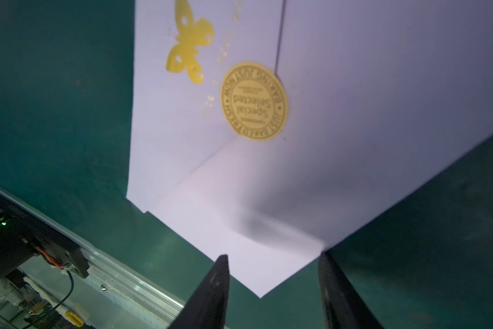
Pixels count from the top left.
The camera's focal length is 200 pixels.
Query: Do you know how far the fingertips are from the white envelope at 407,75? In centimeters, please.
Result: 9.0 cm
